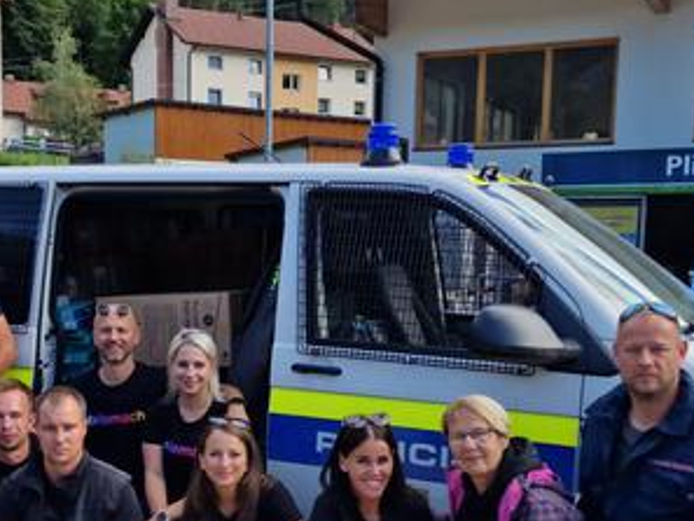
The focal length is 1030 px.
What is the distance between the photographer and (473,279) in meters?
3.69

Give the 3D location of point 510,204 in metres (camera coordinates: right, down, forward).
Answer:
(0.57, -0.19, 3.74)

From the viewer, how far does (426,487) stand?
363cm

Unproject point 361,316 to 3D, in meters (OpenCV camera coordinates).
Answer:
(0.05, 0.21, 3.78)

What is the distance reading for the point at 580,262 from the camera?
3.61 m

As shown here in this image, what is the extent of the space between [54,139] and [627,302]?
2455 inches

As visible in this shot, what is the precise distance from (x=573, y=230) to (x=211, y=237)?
1747 millimetres

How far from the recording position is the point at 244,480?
3553 millimetres

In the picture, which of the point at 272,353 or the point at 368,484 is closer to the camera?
the point at 368,484

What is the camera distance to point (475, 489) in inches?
122

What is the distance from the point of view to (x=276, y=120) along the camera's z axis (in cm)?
2186

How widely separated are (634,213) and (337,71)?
55377 millimetres

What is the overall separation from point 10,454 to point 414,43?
1054cm

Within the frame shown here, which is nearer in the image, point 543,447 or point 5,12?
point 543,447

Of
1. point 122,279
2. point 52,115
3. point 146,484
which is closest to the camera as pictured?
point 146,484

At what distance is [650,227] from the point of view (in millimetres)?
12065

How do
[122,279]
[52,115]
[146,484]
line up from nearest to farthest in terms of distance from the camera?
[146,484] → [122,279] → [52,115]

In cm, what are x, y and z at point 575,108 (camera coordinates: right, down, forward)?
(265, -175, 1256)

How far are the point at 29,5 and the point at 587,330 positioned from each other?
8254cm

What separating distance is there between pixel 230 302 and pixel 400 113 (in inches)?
356

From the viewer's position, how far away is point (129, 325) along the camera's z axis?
4020mm

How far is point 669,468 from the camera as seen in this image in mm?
2923

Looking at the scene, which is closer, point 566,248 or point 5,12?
point 566,248
